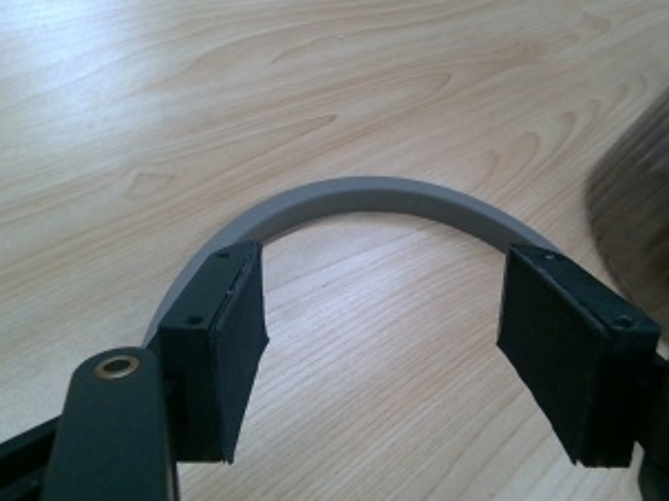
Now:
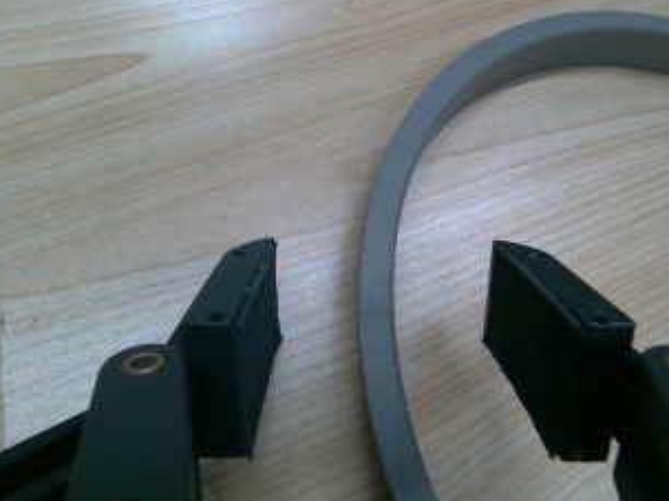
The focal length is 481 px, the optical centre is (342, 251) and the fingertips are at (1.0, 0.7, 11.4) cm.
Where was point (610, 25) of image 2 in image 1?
[339, 188]
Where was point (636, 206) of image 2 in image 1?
[371, 325]
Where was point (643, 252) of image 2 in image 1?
[375, 363]
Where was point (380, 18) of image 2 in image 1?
[159, 201]
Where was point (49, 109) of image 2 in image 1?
out of view
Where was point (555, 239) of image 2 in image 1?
[304, 367]
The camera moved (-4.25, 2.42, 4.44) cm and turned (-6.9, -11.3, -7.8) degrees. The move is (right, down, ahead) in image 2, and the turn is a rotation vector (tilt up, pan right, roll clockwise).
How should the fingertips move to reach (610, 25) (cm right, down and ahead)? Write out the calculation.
Same point in image 1: (339, 188)
Lens distortion: small
Corrected for the turn = (339, 188) rotated by (6.9, 11.3, 7.8) degrees = (449, 133)
Shift in x = 449 - 610 = -161 px
Pixels from centre = 449 - 342 = 107 px
Depth = (focal length · move right - pixels from centre · move ahead) / shift = (481 · (-4.25) - 107 · 4.44) / (-161) = (-2044.25 - 475.08) / (-161) = -2519.33 / (-161) = 15.6 cm
Right of the camera ≈ 8.8 cm
Down from the camera ≈ -7.5 cm
Offset = (right, down, depth) - fingertips = (8.8, -7.5, 15.6) - (1.0, 0.7, 11.4) = (7.8, -8.2, 4.2) cm
Between the fingers? no
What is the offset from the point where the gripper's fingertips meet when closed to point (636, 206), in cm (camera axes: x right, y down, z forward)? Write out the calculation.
Same point in image 1: (371, 325)
Lens distortion: small
Corrected for the turn = (371, 325) rotated by (6.9, 11.3, 7.8) degrees = (461, 278)
Shift in x = 461 - 636 = -175 px
Pixels from centre = 461 - 342 = 119 px
Depth = (focal length · move right - pixels from centre · move ahead) / shift = (481 · (-4.25) - 119 · 4.44) / (-175) = (-2044.25 - 528.36) / (-175) = -2572.61 / (-175) = 14.7 cm
Right of the camera = (x - centre x) · depth / focal length = (636 - 342) · 14.7 / 481 = 9.0 cm
Down from the camera = (y - centre y) · depth / focal length = (206 - 251) · 14.7 / 481 = -1.4 cm
Offset = (right, down, depth) - fingertips = (9.0, -1.4, 14.7) - (1.0, 0.7, 11.4) = (8.0, -2.1, 3.3) cm
Between the fingers? no
